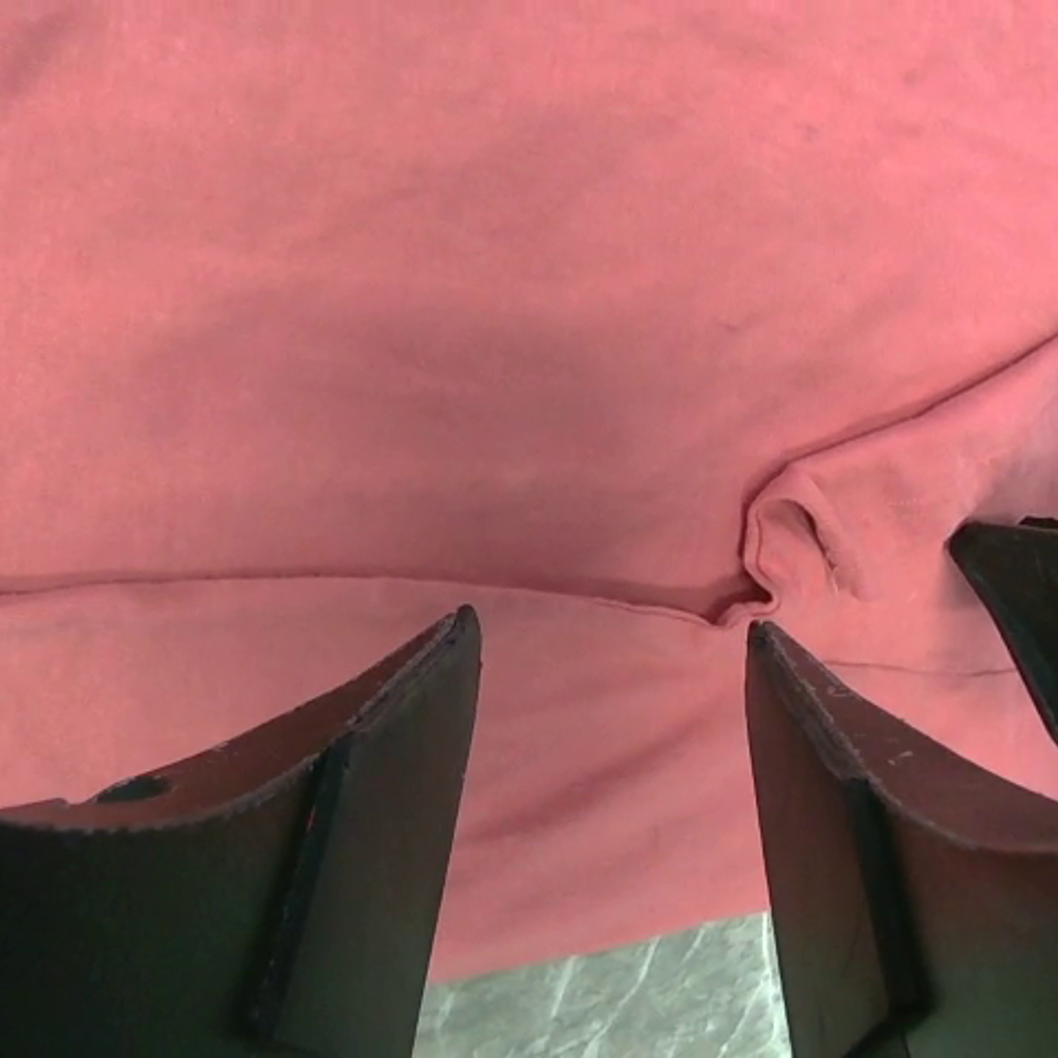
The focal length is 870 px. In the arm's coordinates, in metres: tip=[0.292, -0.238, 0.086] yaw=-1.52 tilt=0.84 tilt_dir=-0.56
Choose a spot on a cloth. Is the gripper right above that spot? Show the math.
Cloth: pixel (631, 329)
Where the gripper would land: (461, 549)
Gap right in the picture: about 0.047 m
Gap up in the picture: about 0.053 m
Picture right, in the arm's axes = (cos(yaw), sin(yaw)) = (cos(-1.52), sin(-1.52)) = (0.051, -0.999)
Picture up, in the arm's axes = (-sin(yaw), cos(yaw)) = (0.999, 0.051)
Move = gap right * picture right + gap up * picture up = 0.047 * (0.051, -0.999) + 0.053 * (0.999, 0.051) = (0.055, -0.044) m
Goal = tip + move = (0.292, -0.238) + (0.055, -0.044) = (0.347, -0.282) m
Length of the move = sqrt(0.055^2 + (-0.044)^2) = 0.070 m
Lined up (within 0.02 m)? 0.070 >= 0.02, so no
